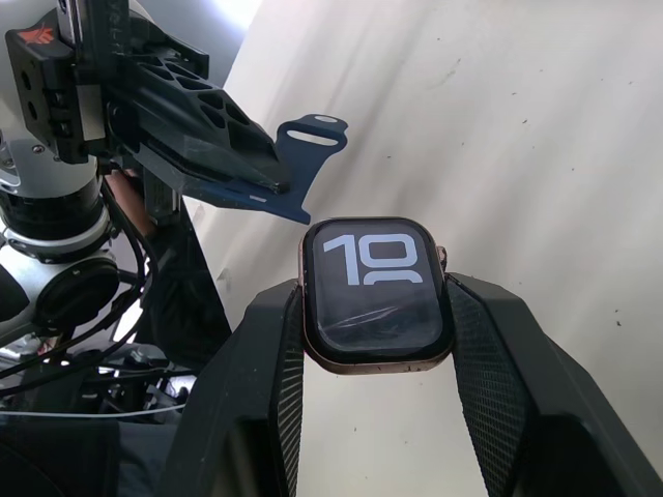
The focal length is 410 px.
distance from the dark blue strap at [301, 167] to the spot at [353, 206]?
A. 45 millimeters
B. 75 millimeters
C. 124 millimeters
C
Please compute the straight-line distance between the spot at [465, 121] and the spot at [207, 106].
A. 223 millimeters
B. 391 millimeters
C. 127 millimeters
C
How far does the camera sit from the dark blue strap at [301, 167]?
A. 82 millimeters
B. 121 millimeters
B
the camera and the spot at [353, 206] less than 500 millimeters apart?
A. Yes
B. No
A
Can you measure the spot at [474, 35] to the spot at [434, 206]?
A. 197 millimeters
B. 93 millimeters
B
